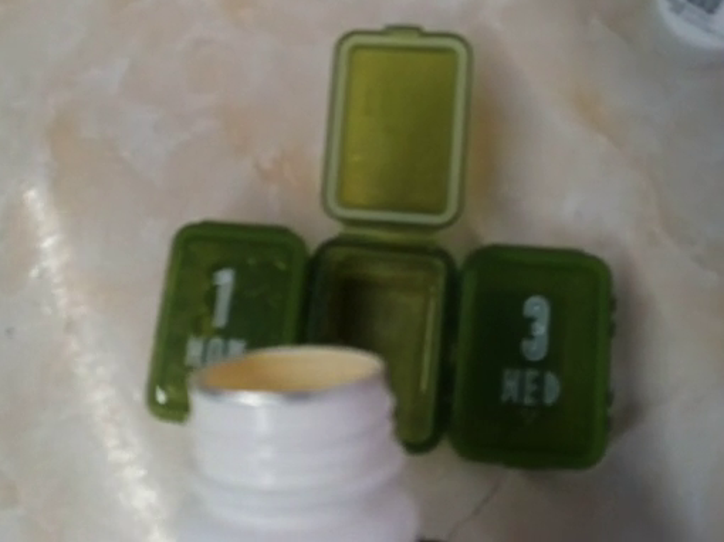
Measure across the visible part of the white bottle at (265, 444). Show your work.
Physical size ≈ 2.2 cm
Opposite edges: (193, 444), (396, 444)
Apparent size = 396 - 193 = 203 px
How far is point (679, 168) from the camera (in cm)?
15.6
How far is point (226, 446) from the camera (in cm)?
7.3
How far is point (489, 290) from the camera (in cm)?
13.3
